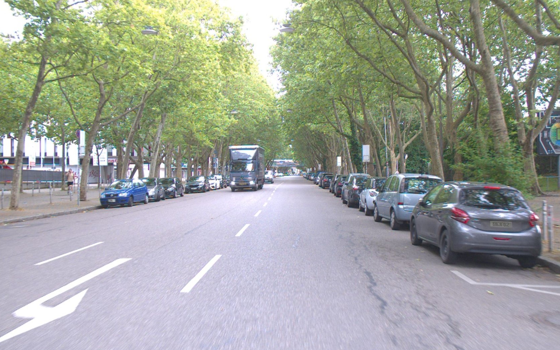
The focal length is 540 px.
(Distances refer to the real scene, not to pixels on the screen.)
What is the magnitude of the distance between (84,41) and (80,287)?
17.4m

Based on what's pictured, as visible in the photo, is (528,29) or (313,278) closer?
(313,278)

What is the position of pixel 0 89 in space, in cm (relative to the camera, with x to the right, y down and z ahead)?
(-1557, -453, 3058)

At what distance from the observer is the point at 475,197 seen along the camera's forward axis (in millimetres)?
9438

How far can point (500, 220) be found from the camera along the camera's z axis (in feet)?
30.4

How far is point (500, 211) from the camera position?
9296 millimetres

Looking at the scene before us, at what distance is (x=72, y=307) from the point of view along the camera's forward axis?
6152 mm

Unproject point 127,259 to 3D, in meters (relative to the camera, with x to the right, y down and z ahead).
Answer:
(-2.64, 1.40, 9.46)

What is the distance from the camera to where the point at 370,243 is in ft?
39.6

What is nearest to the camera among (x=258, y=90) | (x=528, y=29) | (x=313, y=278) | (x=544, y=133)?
(x=313, y=278)

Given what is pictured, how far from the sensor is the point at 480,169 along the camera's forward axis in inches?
590

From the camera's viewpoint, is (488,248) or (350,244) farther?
(350,244)

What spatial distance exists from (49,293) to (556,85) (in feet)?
97.2

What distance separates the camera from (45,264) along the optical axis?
9.35 meters

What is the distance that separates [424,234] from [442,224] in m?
1.68

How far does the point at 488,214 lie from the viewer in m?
9.28

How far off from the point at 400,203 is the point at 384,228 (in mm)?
1148

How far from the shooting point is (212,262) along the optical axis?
9.04 metres

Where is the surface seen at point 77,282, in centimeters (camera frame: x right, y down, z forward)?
(-273, 139, 740)

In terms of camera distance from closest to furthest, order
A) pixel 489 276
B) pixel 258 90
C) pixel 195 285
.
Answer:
1. pixel 195 285
2. pixel 489 276
3. pixel 258 90

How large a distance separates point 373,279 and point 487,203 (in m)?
2.90

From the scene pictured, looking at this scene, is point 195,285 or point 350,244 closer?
point 195,285

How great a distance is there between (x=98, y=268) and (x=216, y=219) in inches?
380
